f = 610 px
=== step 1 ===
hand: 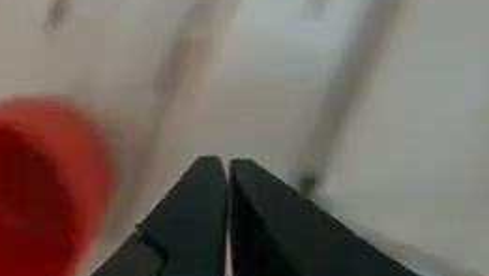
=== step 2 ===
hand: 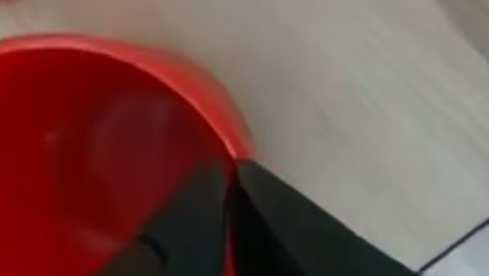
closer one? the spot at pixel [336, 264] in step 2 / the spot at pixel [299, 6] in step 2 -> The spot at pixel [336, 264] in step 2
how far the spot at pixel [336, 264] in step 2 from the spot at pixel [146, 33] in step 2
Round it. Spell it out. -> Nineteen centimetres
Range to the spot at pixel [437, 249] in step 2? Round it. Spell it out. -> Twenty-six centimetres
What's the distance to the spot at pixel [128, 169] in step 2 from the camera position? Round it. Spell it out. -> Twenty-three centimetres
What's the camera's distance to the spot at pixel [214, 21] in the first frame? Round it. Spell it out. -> Thirty-one centimetres
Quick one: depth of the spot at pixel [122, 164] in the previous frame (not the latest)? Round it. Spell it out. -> Thirty-two centimetres
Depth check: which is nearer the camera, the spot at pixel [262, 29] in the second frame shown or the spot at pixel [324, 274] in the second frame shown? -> The spot at pixel [324, 274] in the second frame shown
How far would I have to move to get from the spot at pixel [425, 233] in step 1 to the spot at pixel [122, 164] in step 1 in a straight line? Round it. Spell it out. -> Fifteen centimetres
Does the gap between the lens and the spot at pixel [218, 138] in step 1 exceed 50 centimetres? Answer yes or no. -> No
